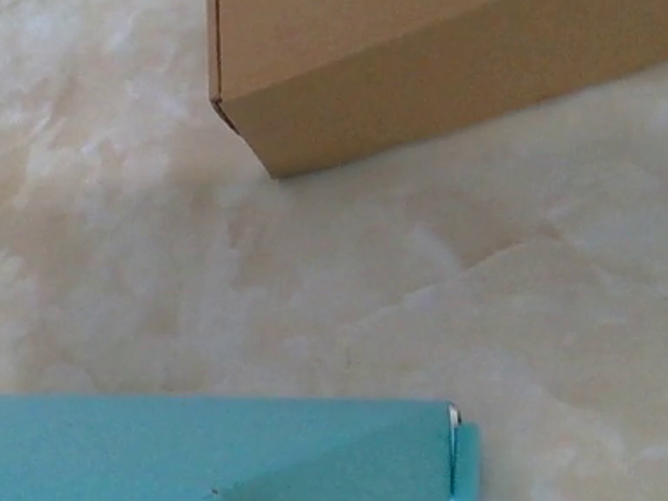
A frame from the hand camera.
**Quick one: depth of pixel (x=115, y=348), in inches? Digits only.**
11.1

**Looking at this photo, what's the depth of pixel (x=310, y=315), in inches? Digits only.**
10.1

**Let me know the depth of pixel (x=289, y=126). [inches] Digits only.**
10.1

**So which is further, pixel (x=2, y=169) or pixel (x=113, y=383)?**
pixel (x=2, y=169)

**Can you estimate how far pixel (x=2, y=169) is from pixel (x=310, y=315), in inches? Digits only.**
8.4

